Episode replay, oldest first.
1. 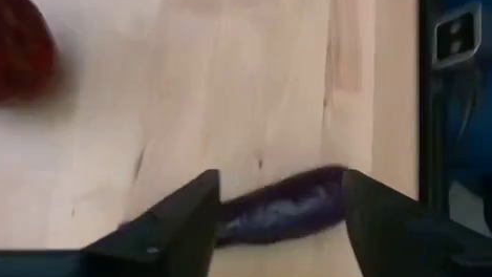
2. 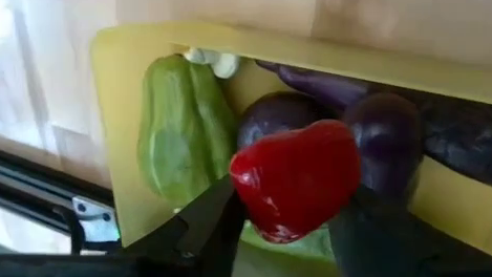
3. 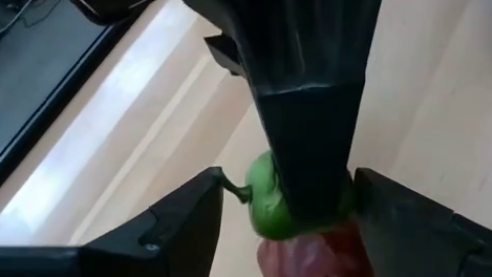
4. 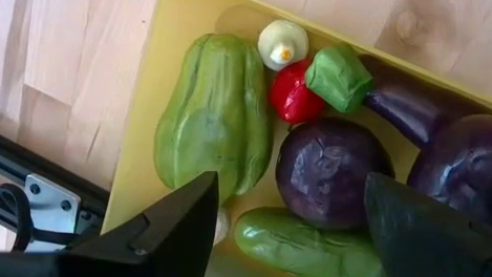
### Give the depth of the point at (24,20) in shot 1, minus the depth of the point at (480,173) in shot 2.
29 mm.

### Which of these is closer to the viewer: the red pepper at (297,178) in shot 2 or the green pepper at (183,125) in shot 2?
The red pepper.

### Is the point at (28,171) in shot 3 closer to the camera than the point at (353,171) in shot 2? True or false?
False.

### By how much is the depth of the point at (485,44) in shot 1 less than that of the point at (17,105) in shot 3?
1888 mm.

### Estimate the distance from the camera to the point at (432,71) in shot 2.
159 mm.

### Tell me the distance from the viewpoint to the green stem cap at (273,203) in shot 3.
99 mm.

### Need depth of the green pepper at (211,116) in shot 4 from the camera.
183 mm.

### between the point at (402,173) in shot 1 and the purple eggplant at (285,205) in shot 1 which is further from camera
The point at (402,173) in shot 1.

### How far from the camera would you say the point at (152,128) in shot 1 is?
246 mm.

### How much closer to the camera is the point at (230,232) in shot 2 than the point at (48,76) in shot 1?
125 mm.

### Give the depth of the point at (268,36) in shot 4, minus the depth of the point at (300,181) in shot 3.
95 mm.

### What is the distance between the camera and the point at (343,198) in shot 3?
100 mm.

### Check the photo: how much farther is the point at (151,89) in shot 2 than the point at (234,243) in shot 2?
122 mm.

